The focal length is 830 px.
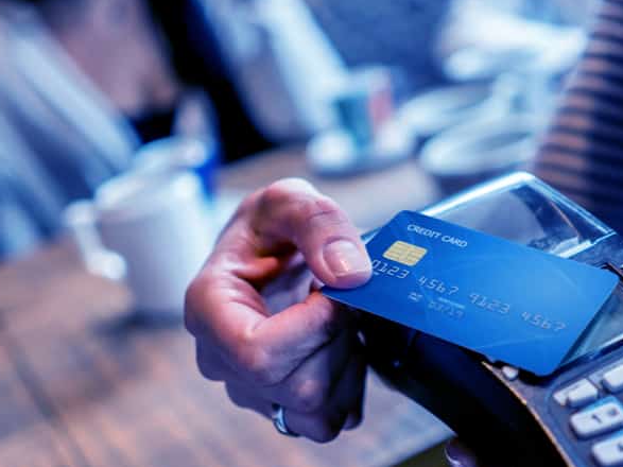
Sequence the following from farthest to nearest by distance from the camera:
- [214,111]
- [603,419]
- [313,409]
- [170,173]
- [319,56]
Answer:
[214,111], [319,56], [170,173], [313,409], [603,419]

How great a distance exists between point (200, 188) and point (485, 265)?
0.48 m

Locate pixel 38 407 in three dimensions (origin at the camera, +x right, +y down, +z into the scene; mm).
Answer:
(-217, 140, 693)

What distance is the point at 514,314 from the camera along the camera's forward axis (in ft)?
1.10

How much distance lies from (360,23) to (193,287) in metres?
1.07

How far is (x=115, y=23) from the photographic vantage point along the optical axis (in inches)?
61.6

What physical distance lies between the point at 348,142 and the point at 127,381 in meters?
0.43

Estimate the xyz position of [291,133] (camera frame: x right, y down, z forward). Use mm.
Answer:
(-25, -136, 1152)

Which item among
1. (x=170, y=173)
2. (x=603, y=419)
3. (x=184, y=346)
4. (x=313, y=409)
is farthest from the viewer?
(x=170, y=173)

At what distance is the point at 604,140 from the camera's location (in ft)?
1.91

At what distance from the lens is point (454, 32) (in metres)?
1.24

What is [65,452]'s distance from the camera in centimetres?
62

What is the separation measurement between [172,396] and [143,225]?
154mm

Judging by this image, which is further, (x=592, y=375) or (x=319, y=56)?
(x=319, y=56)

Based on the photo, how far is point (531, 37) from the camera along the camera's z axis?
1.05 meters

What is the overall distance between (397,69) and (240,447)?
34.4 inches

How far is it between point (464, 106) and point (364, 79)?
19cm

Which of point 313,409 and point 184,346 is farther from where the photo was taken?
point 184,346

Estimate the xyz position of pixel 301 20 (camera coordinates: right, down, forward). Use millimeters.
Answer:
(-12, -327, 1312)

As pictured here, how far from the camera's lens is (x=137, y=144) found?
1.50 meters

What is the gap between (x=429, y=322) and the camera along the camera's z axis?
1.13ft

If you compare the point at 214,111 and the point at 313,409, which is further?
the point at 214,111

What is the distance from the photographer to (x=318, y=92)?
1145mm
